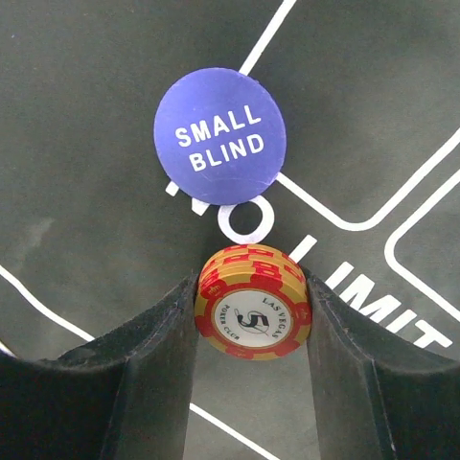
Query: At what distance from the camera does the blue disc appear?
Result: ~5.2 in
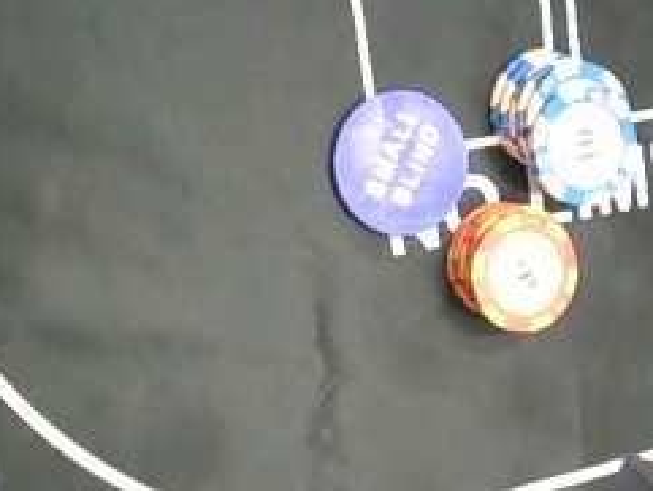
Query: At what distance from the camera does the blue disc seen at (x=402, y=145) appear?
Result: ~13.9 in
